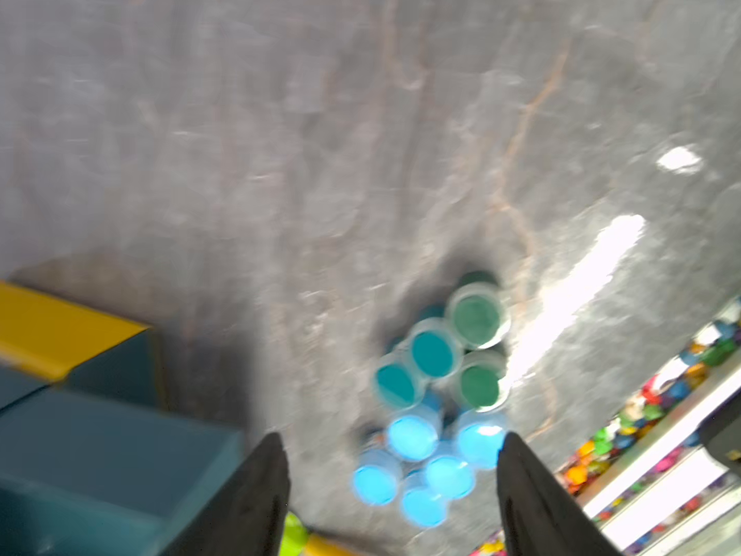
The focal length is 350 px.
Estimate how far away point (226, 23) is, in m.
0.221
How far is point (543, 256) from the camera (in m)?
0.206
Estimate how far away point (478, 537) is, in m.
0.280
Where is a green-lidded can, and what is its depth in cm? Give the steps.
Location: (477, 314)
Endpoints: (450, 326), (505, 304)
Apparent size = sqrt((505 - 450)**2 + (326 - 304)**2) = 59 px
Actual size ~ 3.2 cm
Distance from the camera = focal length * actual size / apparent size = 350 * 3.2 / 59 = 19.0 cm
